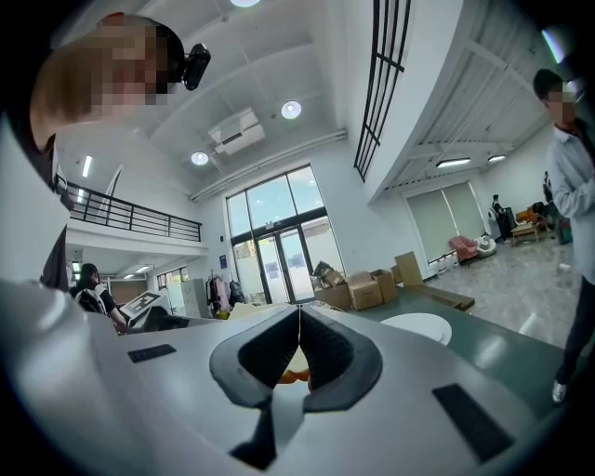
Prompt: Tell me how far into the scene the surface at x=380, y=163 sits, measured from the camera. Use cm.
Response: About 225.8 cm.

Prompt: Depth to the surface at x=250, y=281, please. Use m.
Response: About 4.504 m.

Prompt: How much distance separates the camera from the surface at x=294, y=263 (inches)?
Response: About 168.8 in.

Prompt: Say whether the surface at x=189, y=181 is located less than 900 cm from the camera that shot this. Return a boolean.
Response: True

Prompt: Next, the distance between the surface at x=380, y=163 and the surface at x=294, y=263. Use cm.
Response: About 343.5 cm.

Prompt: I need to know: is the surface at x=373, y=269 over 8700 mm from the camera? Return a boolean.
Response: False

